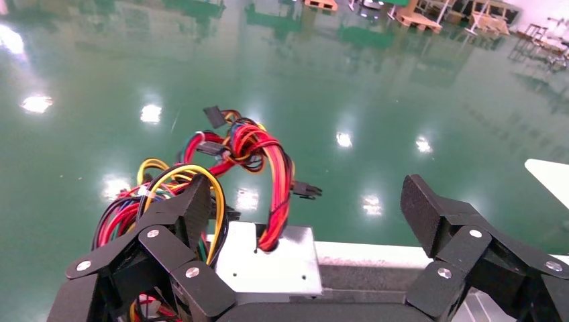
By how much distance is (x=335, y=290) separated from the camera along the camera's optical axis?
0.392 m

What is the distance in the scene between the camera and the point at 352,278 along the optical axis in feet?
1.249

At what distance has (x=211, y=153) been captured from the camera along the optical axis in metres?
0.266

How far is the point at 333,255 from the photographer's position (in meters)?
0.359

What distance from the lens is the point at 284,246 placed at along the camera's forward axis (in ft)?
0.819

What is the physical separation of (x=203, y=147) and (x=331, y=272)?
227mm

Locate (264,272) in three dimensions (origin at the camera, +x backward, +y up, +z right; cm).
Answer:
(-22.9, -8.5, -1.7)

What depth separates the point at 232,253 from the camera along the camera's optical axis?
0.236 m

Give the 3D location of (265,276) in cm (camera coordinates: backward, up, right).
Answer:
(-22.7, -8.8, -1.6)

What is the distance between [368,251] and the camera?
37.4cm

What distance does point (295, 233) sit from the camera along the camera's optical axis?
0.262 metres

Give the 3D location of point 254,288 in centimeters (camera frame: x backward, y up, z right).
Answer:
(-21.9, -9.3, -2.4)

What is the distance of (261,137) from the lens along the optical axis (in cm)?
25.2
